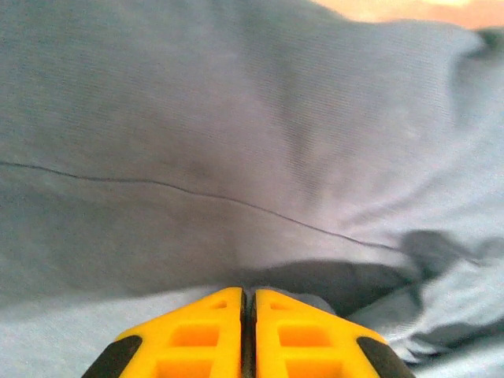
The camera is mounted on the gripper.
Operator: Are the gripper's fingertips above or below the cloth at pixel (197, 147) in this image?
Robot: below
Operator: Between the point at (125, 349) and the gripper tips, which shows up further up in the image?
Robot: the gripper tips
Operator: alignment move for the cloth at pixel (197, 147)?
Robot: 0.016m to the left; 0.043m up
